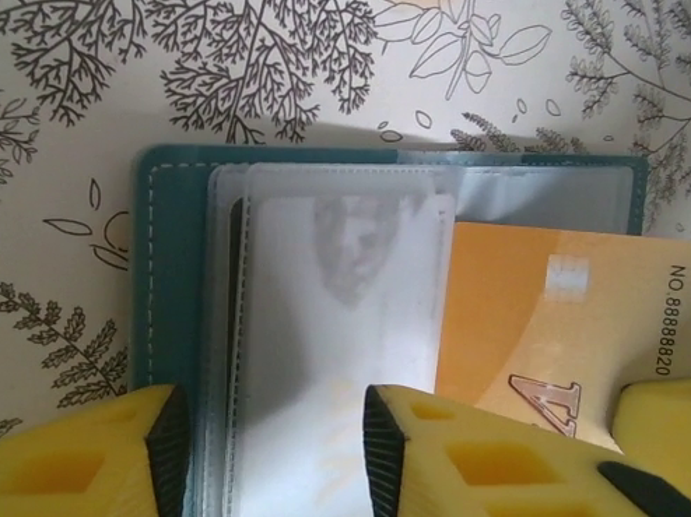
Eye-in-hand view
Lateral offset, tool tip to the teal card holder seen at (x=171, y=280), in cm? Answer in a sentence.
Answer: The left-right offset of the teal card holder seen at (x=171, y=280) with respect to the end effector is 1.9 cm to the left.
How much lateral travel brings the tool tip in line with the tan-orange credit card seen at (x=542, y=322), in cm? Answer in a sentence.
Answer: Measured left/right from the fingertips, the tan-orange credit card seen at (x=542, y=322) sits 5.9 cm to the right.
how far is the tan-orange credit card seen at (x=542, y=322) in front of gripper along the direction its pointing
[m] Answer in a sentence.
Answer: Along the tool axis, the tan-orange credit card seen at (x=542, y=322) sits beyond the tool tip by 0.028 m.
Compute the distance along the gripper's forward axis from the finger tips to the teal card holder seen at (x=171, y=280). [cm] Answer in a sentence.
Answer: The gripper's remaining advance to be level with the teal card holder seen at (x=171, y=280) is 1.2 cm.
